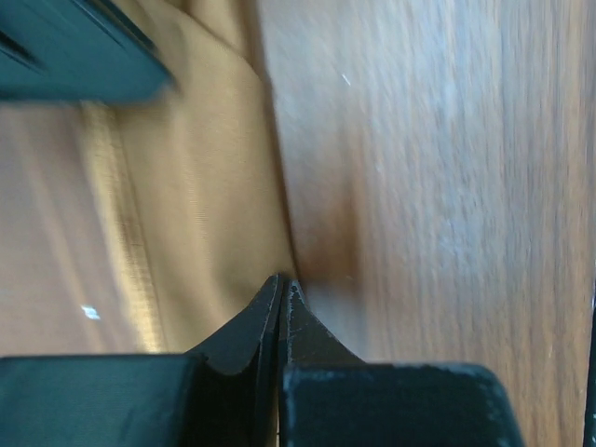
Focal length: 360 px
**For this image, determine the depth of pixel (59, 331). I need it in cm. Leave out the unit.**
19

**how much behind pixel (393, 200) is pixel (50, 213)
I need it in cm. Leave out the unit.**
3

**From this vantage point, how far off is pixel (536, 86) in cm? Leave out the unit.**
13

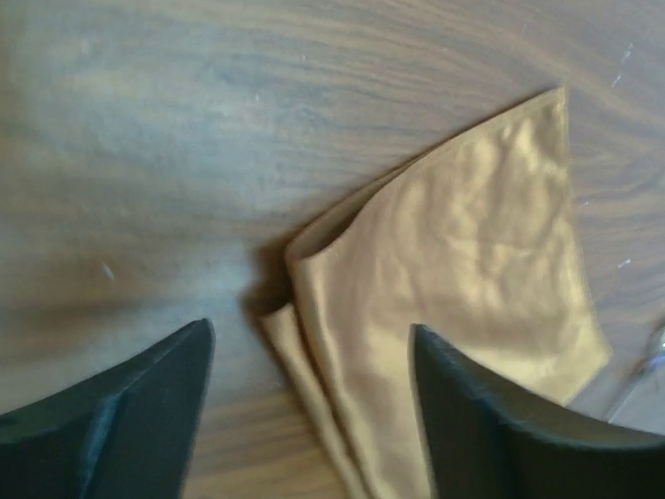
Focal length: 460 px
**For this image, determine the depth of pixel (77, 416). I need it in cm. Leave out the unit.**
7

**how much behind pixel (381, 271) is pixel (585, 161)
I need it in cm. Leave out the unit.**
10

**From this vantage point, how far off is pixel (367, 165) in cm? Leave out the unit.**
23

